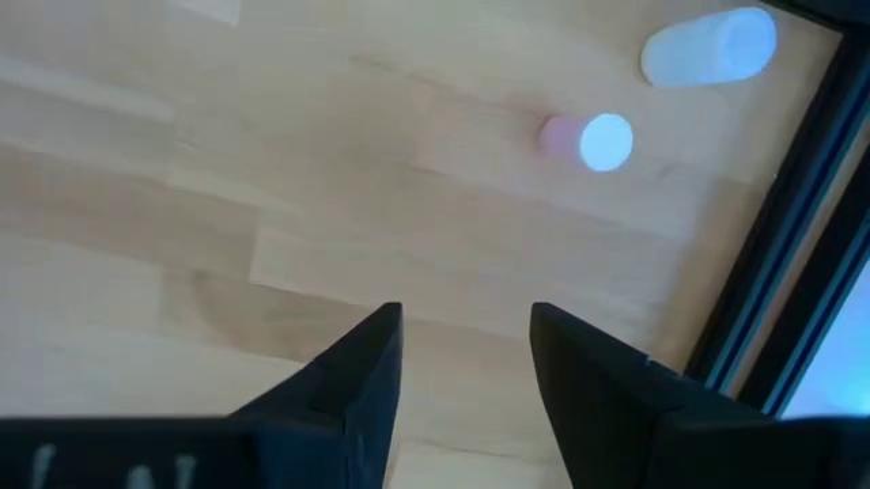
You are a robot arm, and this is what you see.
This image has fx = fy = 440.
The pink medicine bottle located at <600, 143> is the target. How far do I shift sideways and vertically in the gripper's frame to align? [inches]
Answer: 3 to the right and 1 up
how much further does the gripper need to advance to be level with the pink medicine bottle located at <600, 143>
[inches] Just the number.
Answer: 5
